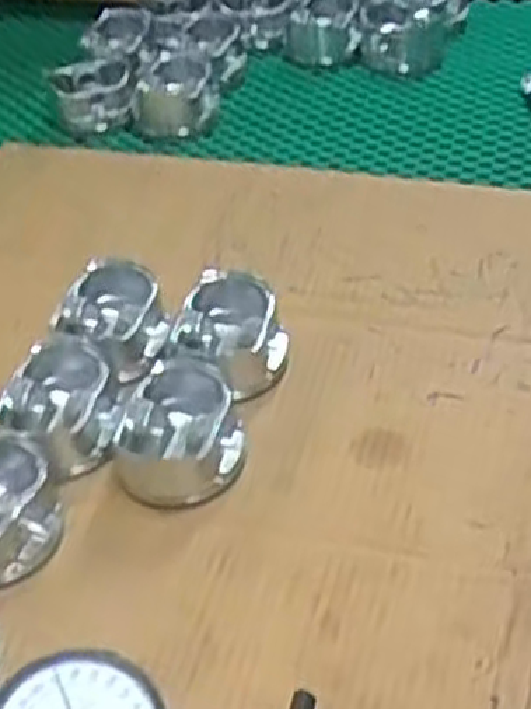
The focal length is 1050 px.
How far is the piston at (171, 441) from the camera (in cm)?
64.7
